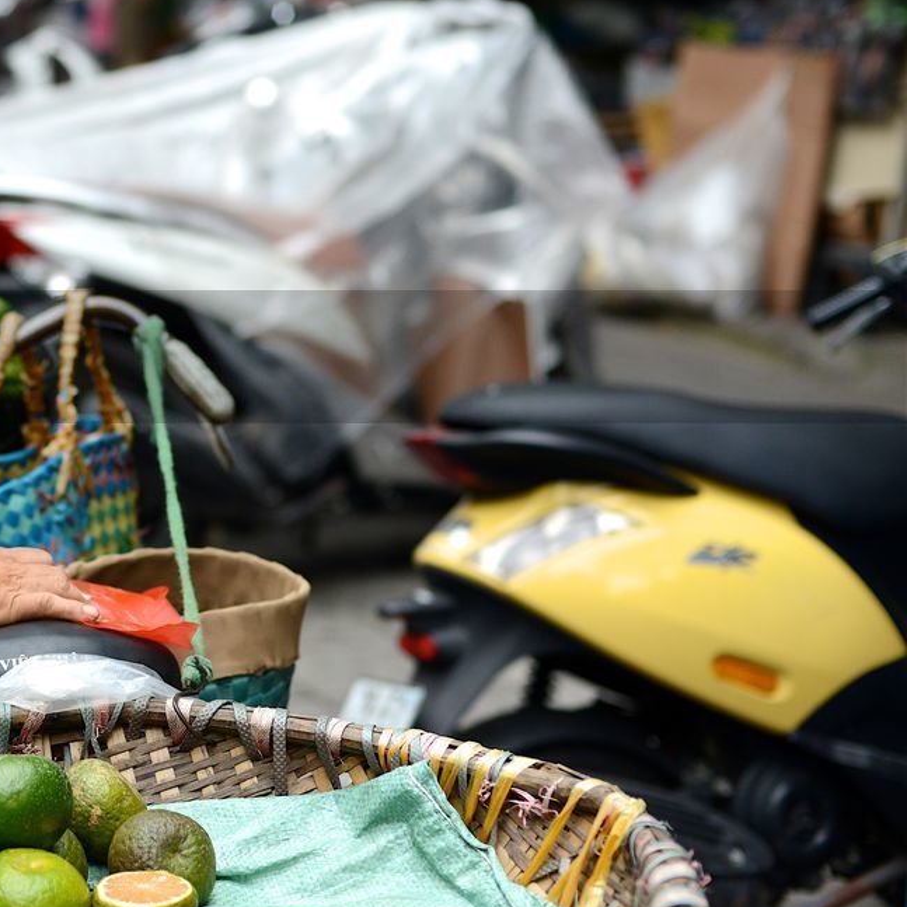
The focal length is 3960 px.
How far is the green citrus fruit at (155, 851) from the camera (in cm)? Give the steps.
Edges: (111, 839), (216, 877)
Actual span ≈ 6.8 cm
Span in pixels = √((216 − 111)² + (877 − 839)²) = 112 px
Depth = focal length × actual span / span in pixels = 3960 × 6.8 / 112 = 240.4 cm
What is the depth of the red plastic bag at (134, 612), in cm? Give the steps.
Edges: (75, 587), (196, 625)
Actual span ≈ 8.5 cm
Span in pixels = √((196 − 75)² + (625 − 587)²) = 127 px
Depth = focal length × actual span / span in pixels = 3960 × 8.5 / 127 = 265.0 cm
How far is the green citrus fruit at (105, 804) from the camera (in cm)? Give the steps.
Edges: (104, 760), (104, 862)
Actual span ≈ 6.4 cm
Span in pixels = 862 − 760 = 102 px
Depth = focal length × actual span / span in pixels = 3960 × 6.4 / 102 = 248.5 cm
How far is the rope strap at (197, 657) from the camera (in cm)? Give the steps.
Edges: (147, 318), (197, 689)
Actual span ≈ 26.5 cm
Span in pixels = √((197 − 147)² + (689 − 318)²) = 374 px
Depth = focal length × actual span / span in pixels = 3960 × 26.5 / 374 = 280.6 cm
